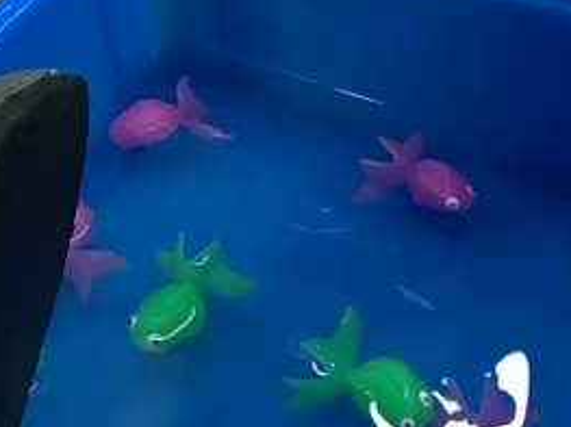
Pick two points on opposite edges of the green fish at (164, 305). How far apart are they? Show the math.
Actual span ≈ 3.7 cm
Edge pixels: (130, 335), (222, 255)
Span in pixels = √((222 − 130)² + (335 − 255)²) = 122 px
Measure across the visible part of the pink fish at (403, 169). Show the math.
Actual span ≈ 3.6 cm
Edge pixels: (360, 165), (464, 176)
Span in pixels = √((464 − 360)² + (176 − 165)²) = 105 px
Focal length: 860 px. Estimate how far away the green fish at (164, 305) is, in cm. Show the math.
Distance from the camera = focal length × actual span ÷ span in pixels = 860 × 3.7 ÷ 122 = 26.1 cm
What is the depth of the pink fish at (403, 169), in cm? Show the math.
Distance from the camera = focal length × actual span ÷ span in pixels = 860 × 3.6 ÷ 105 = 29.5 cm
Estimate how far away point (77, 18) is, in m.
0.273
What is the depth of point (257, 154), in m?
0.303
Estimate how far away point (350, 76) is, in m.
0.306
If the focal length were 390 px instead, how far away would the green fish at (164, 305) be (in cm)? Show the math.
Distance from the camera = focal length × actual span ÷ span in pixels = 390 × 3.7 ÷ 122 = 11.8 cm
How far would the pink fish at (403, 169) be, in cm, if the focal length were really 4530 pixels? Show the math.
Distance from the camera = focal length × actual span ÷ span in pixels = 4530 × 3.6 ÷ 105 = 155.3 cm
